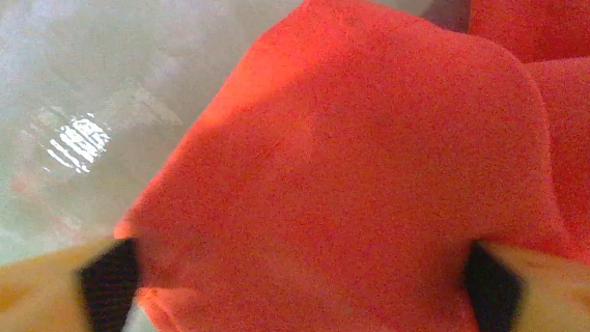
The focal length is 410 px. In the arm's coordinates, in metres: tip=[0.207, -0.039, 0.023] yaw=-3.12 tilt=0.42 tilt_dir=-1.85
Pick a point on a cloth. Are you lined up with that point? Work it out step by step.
Cloth: at (371, 140)
Going straight down, the gripper lands at: (299, 236)
Error right in the picture: about 0.013 m
Error up in the picture: about 0.025 m
Picture right, in the arm's axes = (cos(yaw), sin(yaw)) = (cos(-3.12), sin(-3.12)) = (-1.000, -0.022)
Picture up, in the arm's axes = (-sin(yaw), cos(yaw)) = (0.022, -1.000)
Move = error right * picture right + error up * picture up = 0.013 * (-1.000, -0.022) + 0.025 * (0.022, -1.000) = (-0.012, -0.025) m
Target = tip + move = (0.207, -0.039) + (-0.012, -0.025) = (0.195, -0.064) m
Length of the move = sqrt((-0.012)^2 + (-0.025)^2) = 0.028 m
Lined up (within 0.02 m)? 0.028 >= 0.02, so no
